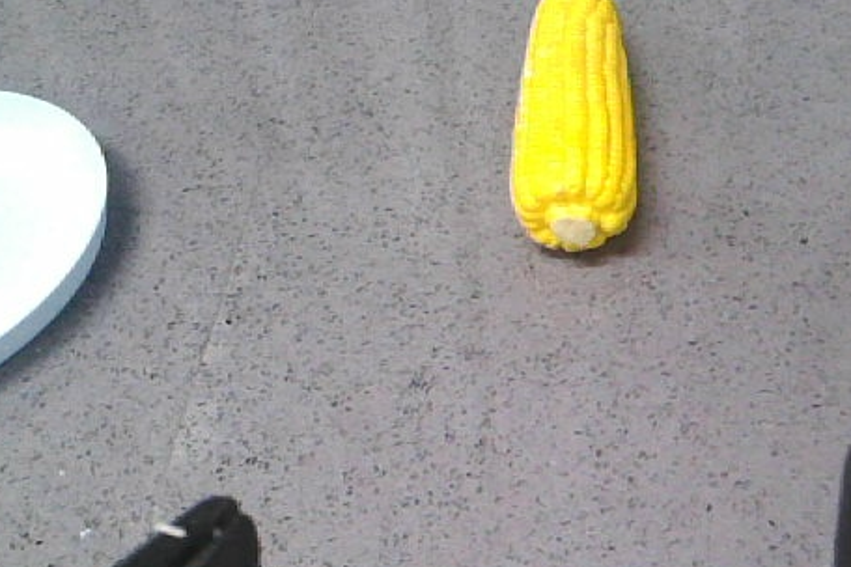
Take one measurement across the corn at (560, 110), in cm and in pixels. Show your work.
Real size ≈ 4.8 cm
Opposite edges: (517, 110), (631, 110)
Size in pixels = 631 - 517 = 114 px
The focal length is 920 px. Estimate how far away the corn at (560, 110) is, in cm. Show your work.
Distance from the camera = focal length · real size / size in pixels = 920 · 4.8 / 114 = 38.7 cm
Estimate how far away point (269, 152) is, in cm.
42.6
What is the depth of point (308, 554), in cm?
29.7
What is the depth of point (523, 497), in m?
0.308
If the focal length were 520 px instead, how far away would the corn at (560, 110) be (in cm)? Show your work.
Distance from the camera = focal length · real size / size in pixels = 520 · 4.8 / 114 = 21.9 cm
